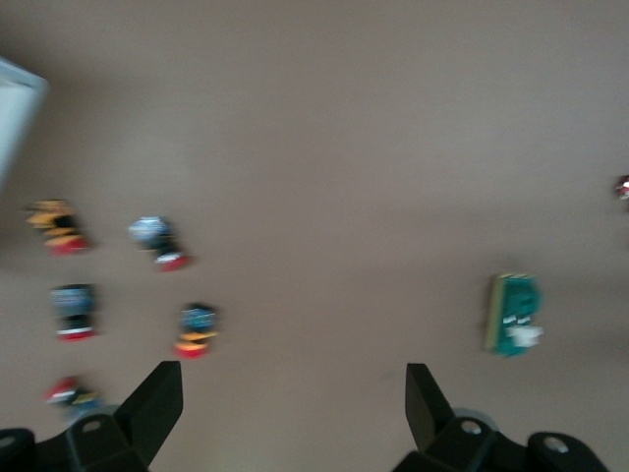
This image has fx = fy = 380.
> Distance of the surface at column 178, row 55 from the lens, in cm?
Approximately 51.5 centimetres.
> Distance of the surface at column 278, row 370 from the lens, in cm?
Approximately 59.4 centimetres.
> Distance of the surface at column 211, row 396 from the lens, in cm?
Approximately 59.6 centimetres.
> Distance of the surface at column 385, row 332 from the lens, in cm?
Approximately 59.4 centimetres.
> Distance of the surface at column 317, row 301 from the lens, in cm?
Approximately 58.0 centimetres.
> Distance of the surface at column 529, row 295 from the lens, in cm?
Approximately 54.7 centimetres.
